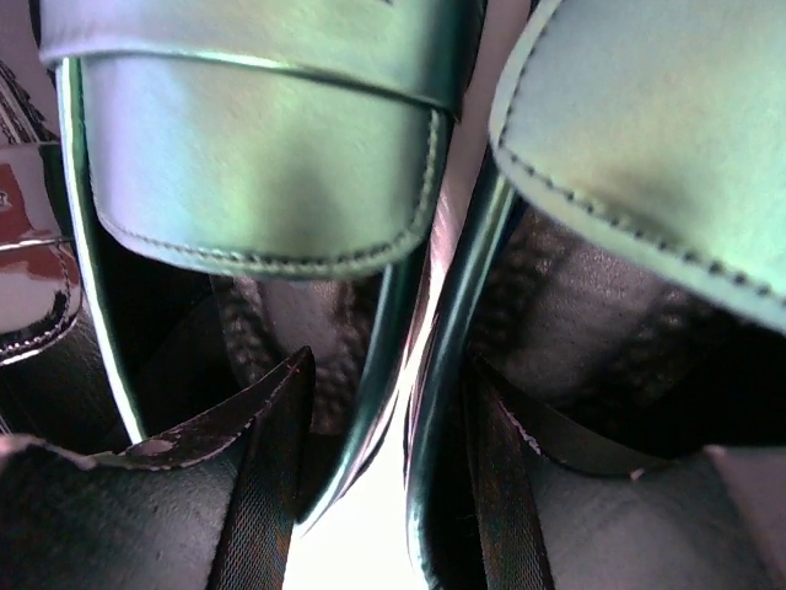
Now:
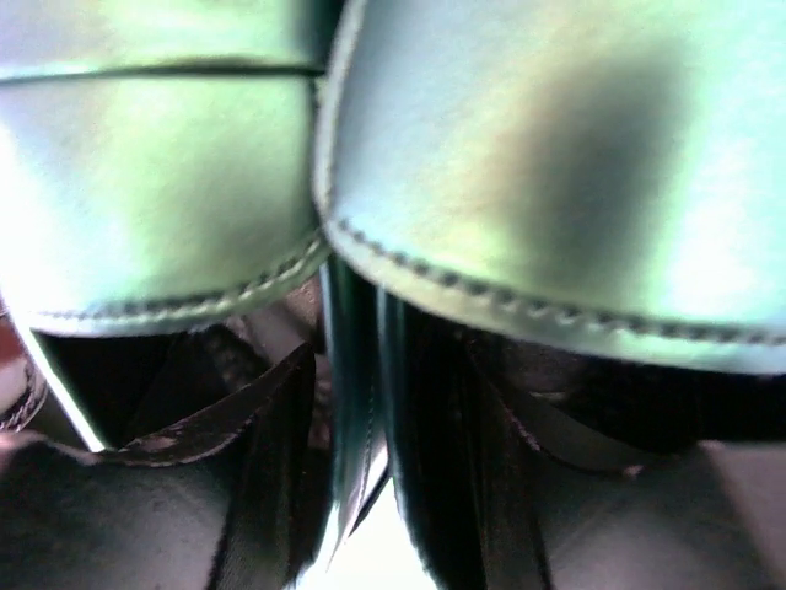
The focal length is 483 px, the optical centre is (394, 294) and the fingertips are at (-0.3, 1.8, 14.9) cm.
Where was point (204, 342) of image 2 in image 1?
[220, 307]
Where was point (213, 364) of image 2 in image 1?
[221, 329]
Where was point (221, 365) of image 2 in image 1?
[229, 333]
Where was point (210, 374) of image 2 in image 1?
[217, 338]
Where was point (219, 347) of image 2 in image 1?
[231, 315]
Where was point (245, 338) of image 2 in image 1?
[257, 312]
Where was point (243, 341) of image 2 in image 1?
[255, 314]
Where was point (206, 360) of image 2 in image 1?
[217, 325]
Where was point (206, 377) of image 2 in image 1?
[213, 342]
